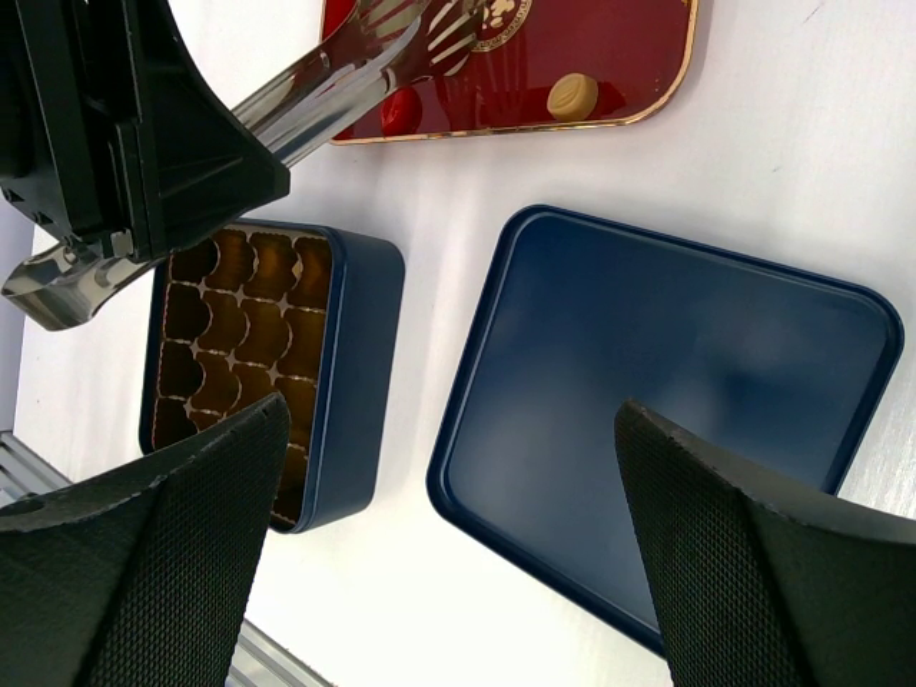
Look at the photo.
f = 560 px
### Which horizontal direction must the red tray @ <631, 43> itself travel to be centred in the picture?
Left.

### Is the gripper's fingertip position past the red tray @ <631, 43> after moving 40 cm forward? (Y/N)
Y.

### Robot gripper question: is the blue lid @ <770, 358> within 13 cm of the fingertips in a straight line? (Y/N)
N.

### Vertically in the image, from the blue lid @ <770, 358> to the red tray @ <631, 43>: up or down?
Up.

